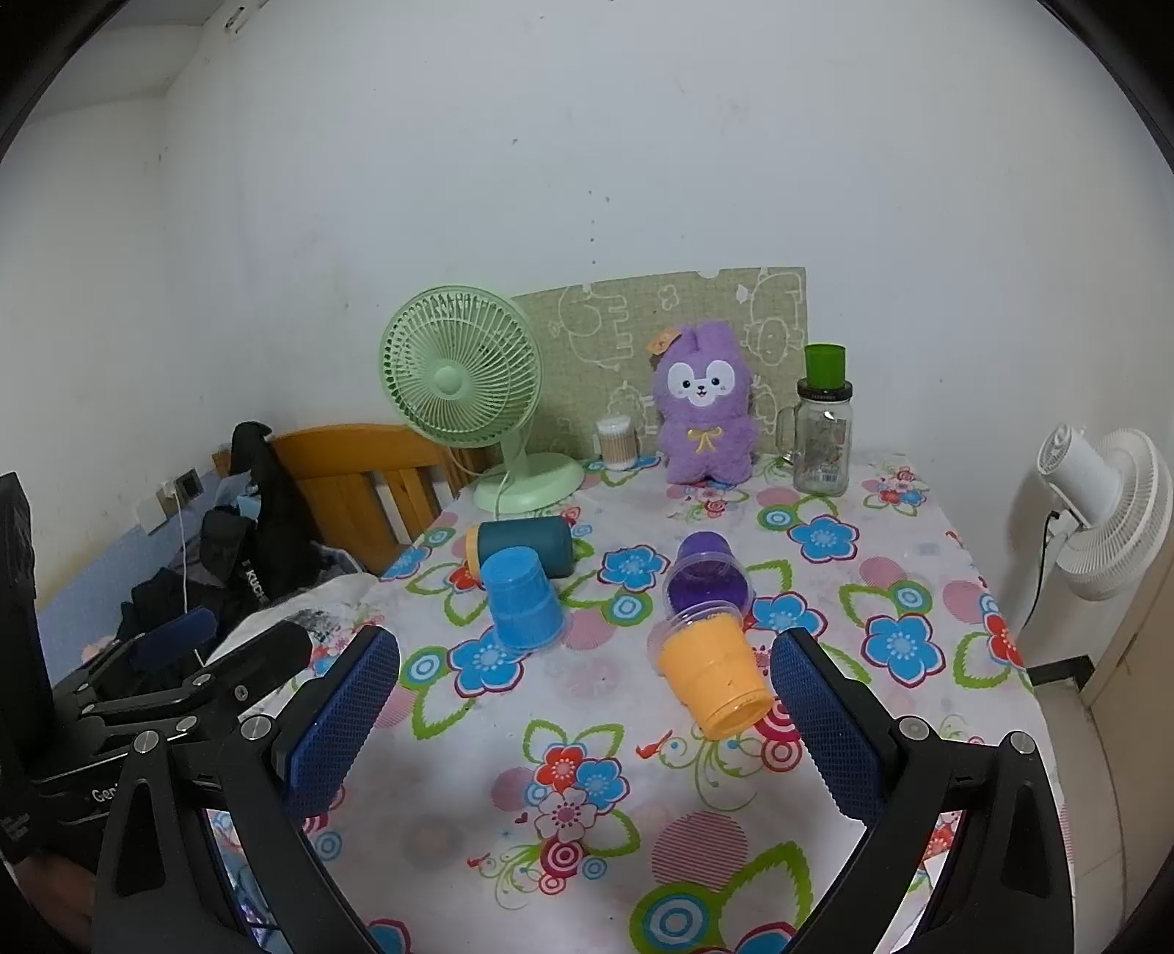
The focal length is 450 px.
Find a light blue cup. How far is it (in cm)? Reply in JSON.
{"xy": [523, 600], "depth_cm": 37.7}
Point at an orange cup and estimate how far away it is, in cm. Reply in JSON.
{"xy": [712, 674], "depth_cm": 27.4}
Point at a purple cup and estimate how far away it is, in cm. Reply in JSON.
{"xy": [706, 577], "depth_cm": 37.8}
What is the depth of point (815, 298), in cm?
53.6
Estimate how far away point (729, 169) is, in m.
0.476
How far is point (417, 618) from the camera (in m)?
0.468
